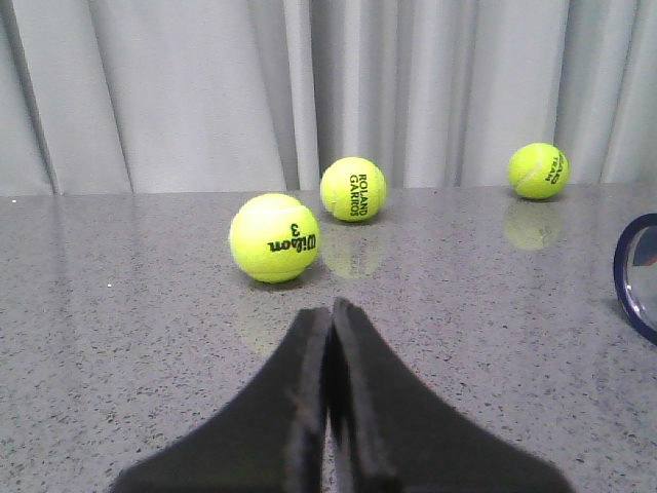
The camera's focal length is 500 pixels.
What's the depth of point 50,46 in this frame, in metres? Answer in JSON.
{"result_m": 0.583}
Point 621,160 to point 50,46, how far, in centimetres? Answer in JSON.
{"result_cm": 72.6}
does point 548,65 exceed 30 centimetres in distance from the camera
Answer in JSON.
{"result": true}
